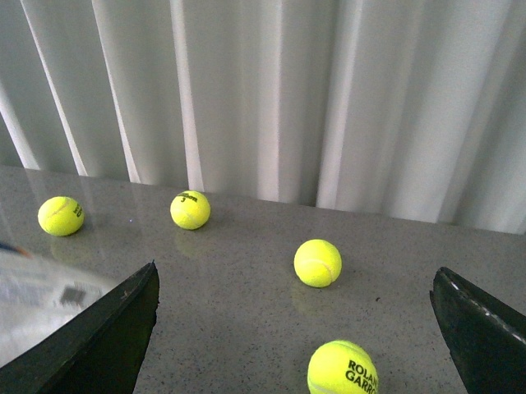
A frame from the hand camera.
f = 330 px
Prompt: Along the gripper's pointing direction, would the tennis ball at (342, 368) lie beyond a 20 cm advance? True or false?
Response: False.

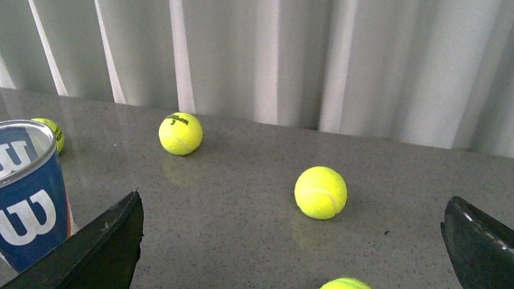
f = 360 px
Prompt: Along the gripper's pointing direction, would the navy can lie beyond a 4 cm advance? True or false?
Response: True.

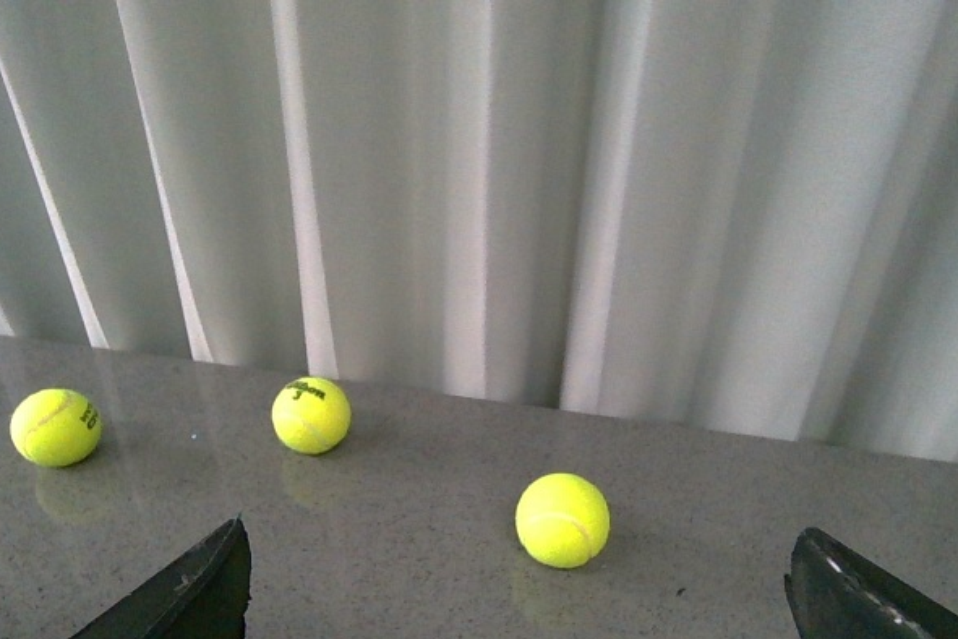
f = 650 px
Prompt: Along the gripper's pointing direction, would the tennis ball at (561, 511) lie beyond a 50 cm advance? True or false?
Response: False.

